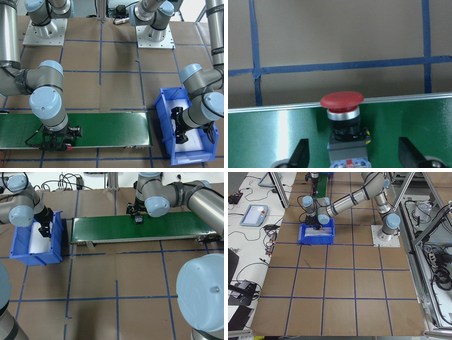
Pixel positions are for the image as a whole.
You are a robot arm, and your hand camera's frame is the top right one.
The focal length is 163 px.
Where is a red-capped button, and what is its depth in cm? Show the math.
Pixel: (342, 105)
Endpoints: (320, 100), (363, 100)
Span in pixels = 363 − 320 = 43 px
Real span ≈ 4.0 cm
Depth = focal length × real span ÷ span in pixels = 163 × 4.0 ÷ 43 = 15.2 cm
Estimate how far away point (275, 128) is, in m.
0.171
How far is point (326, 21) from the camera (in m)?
0.231
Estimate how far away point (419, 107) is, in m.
0.167
